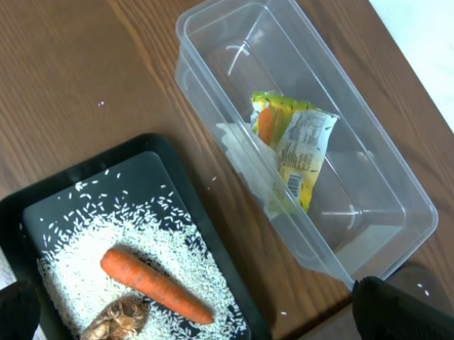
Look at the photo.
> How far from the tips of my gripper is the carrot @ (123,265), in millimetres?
~253 millimetres
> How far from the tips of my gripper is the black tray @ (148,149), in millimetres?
~297 millimetres
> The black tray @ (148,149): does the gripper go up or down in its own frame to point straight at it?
down
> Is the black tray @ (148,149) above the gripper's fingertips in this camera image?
yes
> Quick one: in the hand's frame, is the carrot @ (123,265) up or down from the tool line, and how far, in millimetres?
152 millimetres down
